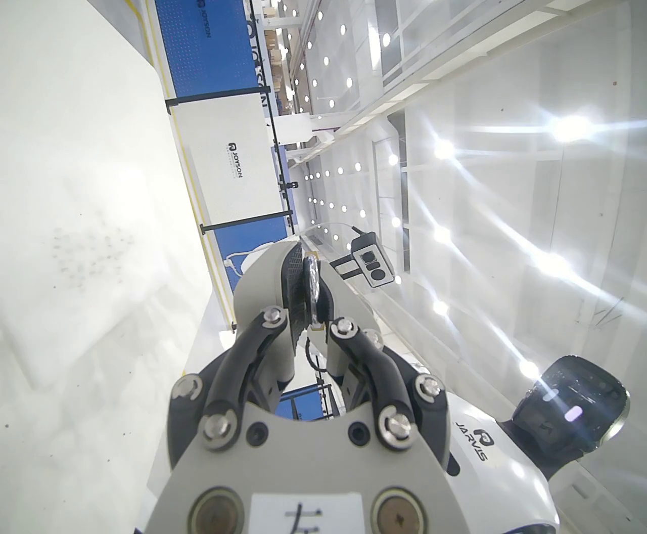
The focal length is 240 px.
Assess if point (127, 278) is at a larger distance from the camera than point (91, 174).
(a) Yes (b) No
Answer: (a) Yes
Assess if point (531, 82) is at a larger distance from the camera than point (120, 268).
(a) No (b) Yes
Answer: (b) Yes
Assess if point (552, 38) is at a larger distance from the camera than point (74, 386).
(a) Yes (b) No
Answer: (a) Yes
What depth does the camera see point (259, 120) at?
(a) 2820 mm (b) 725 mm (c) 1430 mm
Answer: (a) 2820 mm
